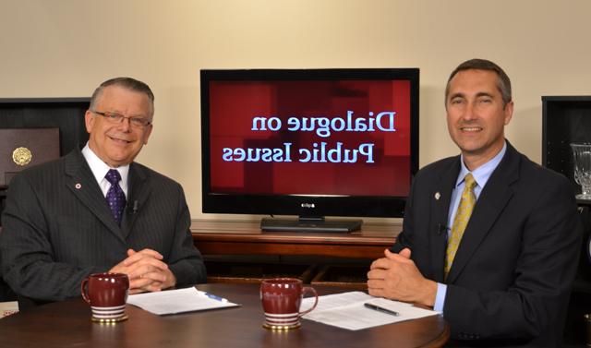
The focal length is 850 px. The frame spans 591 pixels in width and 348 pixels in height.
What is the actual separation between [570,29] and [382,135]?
1.03 m

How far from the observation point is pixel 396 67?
4.15 m

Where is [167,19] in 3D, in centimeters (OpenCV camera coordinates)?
(-68, -82, 448)

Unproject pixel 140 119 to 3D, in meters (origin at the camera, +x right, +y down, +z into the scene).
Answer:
(-0.58, -0.20, 3.16)

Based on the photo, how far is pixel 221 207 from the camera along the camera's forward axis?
4.19 meters

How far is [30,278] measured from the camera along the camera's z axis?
2.70m

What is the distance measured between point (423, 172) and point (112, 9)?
232 centimetres

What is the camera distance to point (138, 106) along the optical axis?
10.3ft

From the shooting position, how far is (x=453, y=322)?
2.36 metres

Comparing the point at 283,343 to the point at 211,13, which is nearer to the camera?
the point at 283,343

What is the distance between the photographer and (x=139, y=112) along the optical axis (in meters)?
3.15

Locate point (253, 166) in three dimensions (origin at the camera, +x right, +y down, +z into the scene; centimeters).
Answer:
(-21, -4, 414)

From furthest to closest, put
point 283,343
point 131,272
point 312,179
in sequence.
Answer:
point 312,179 > point 131,272 > point 283,343

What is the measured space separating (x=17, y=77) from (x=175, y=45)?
926mm

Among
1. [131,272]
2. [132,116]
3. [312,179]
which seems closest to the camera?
[131,272]

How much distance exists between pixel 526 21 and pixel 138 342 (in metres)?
2.85

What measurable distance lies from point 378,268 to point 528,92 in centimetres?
191

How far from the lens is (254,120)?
4.11 meters

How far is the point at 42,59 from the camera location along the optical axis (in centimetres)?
461

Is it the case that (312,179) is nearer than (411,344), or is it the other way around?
(411,344)

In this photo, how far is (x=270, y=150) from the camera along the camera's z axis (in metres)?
4.12

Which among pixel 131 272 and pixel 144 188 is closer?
pixel 131 272

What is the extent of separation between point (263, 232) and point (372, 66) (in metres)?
1.02
